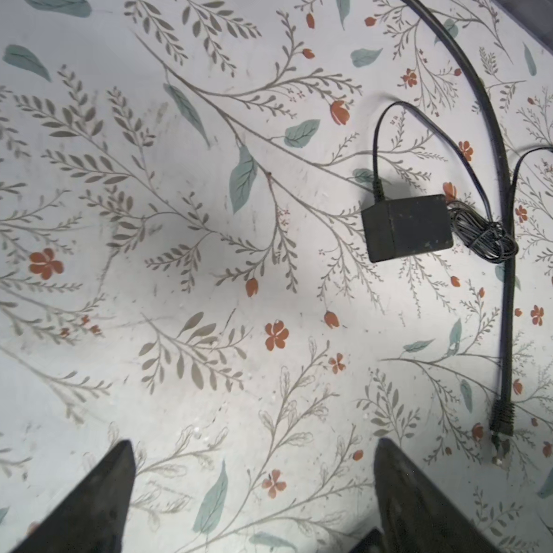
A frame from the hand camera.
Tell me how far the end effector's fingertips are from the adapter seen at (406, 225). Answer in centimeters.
The adapter seen at (406, 225) lies roughly 16.2 centimeters from the fingertips.
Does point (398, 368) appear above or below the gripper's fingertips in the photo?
Point (398, 368) appears above the gripper's fingertips in the photo.
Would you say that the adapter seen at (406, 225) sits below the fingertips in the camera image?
No.
